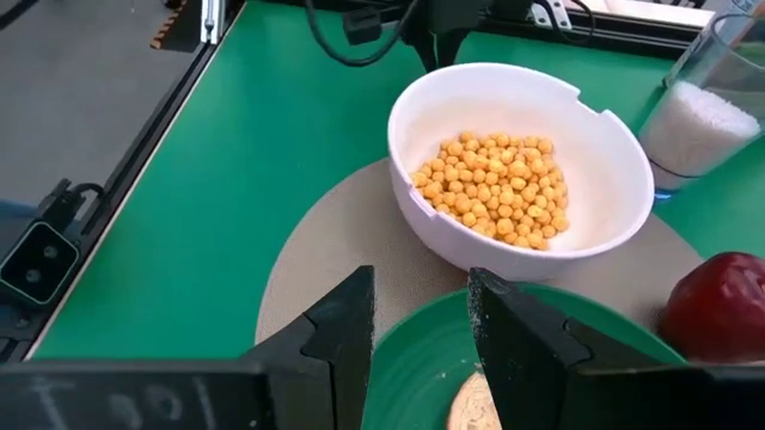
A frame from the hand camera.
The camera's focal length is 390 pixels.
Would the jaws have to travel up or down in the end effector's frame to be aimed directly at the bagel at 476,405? Down.
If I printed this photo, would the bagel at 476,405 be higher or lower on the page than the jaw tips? Lower.
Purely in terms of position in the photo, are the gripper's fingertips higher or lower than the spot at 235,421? Higher.
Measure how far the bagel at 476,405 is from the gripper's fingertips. 0.157 metres.
